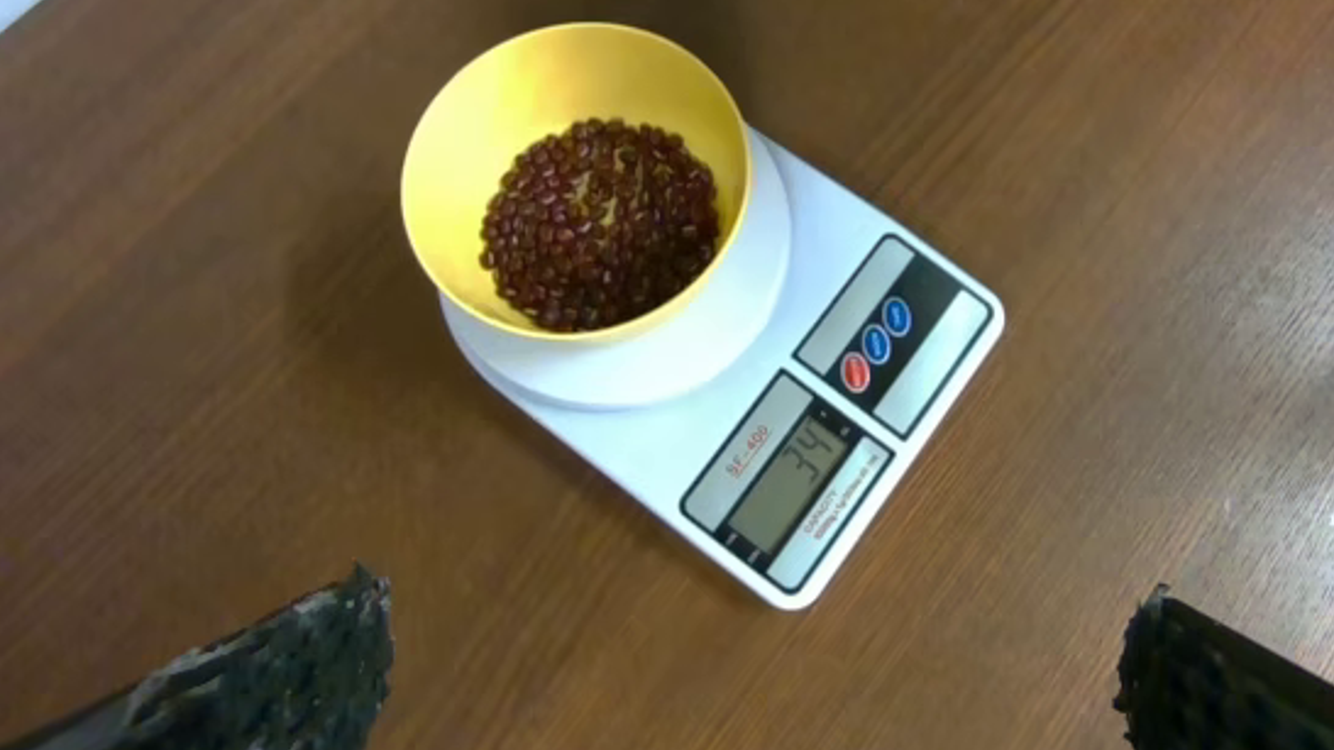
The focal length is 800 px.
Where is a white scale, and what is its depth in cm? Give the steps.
Pixel: (753, 414)
Edge pixels: (609, 476), (830, 181)
Size in the image = √((830 − 609)² + (476 − 181)²) = 369 px
Physical size ≈ 15.1 cm
Distance = focal length × physical size / size in the image = 800 × 15.1 / 369 = 32.7 cm
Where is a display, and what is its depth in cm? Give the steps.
Pixel: (812, 450)
Edge pixels: (750, 538), (826, 431)
Size in the image = √((826 − 750)² + (538 − 431)²) = 131 px
Physical size ≈ 5.0 cm
Distance = focal length × physical size / size in the image = 800 × 5.0 / 131 = 30.5 cm
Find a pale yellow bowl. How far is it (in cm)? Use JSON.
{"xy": [590, 69], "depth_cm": 30.1}
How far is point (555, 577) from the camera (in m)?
0.31
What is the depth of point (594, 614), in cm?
30.9
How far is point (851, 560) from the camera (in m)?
0.31
